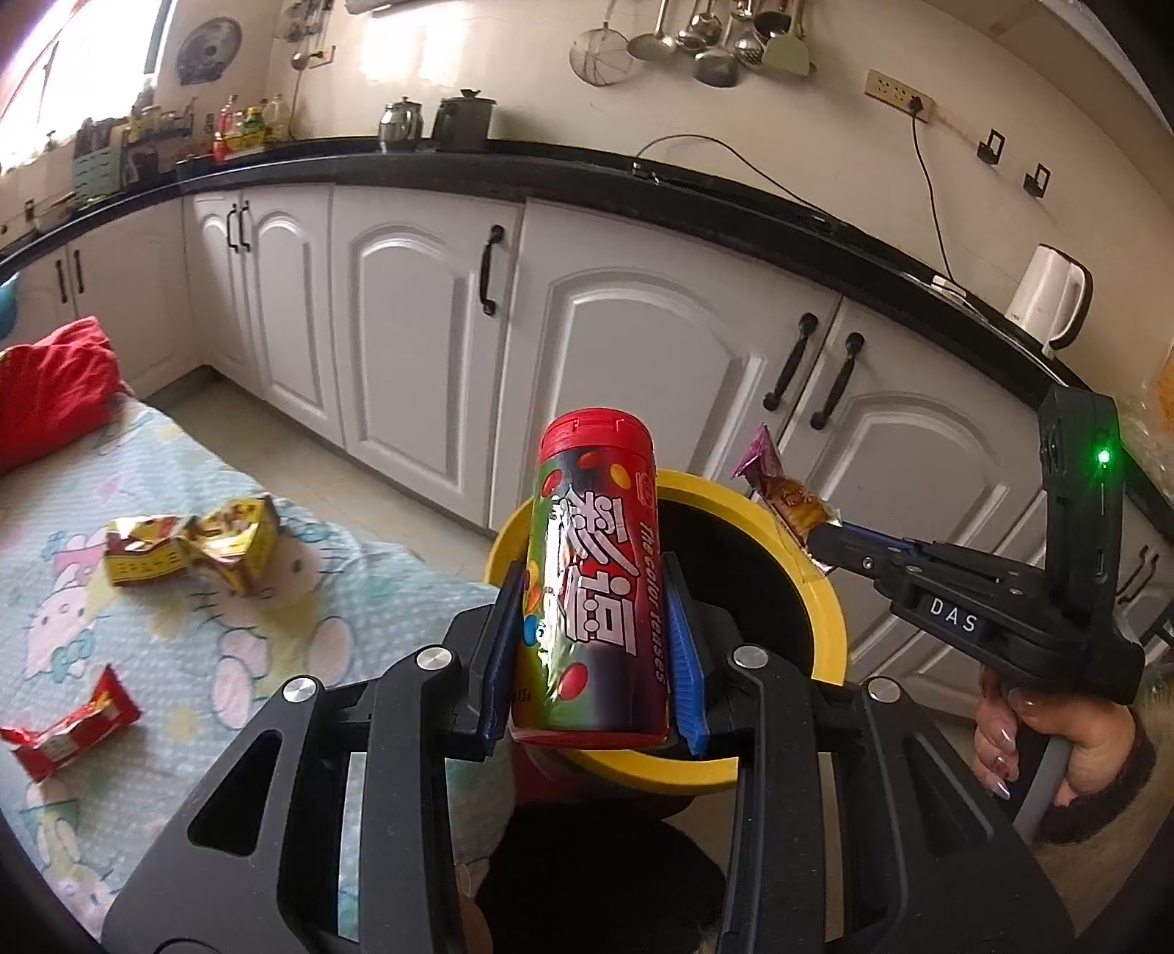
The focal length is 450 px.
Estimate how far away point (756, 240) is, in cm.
40.3
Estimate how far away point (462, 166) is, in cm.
46.5
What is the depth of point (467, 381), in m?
0.674
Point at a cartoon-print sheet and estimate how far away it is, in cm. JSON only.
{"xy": [340, 607], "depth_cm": 18.7}
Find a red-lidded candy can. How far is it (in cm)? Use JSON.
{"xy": [593, 667], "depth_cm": 8.3}
